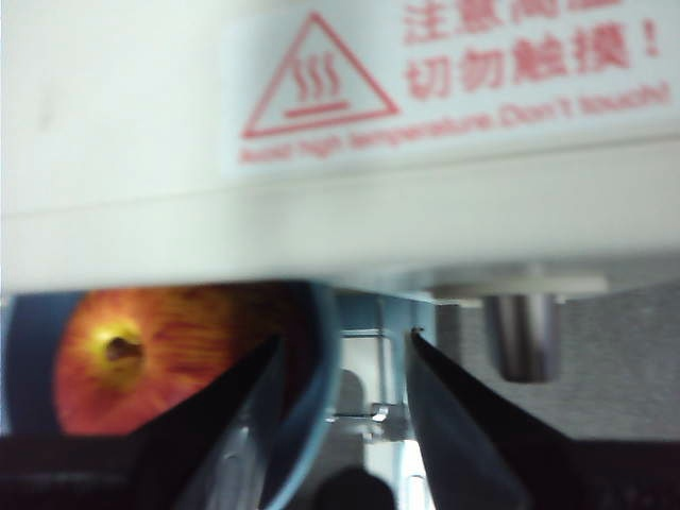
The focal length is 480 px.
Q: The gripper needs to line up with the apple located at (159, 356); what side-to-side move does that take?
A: left 4.7 cm
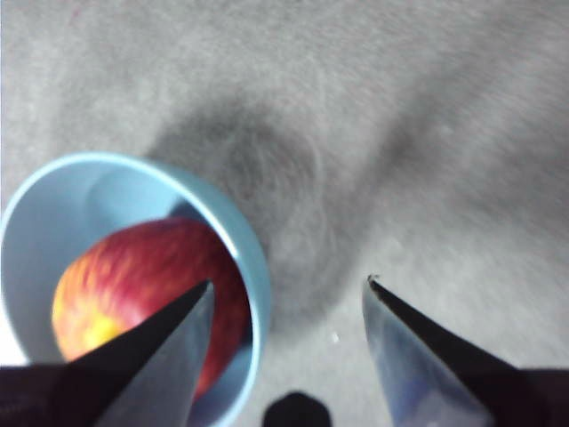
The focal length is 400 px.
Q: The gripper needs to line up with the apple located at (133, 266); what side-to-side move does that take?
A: left 5.6 cm
